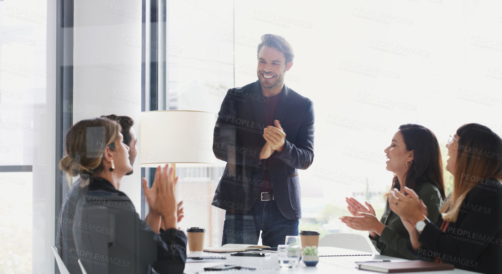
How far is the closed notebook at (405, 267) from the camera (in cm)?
149.0
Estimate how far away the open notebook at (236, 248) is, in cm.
223.0
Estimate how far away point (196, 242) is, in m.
1.986
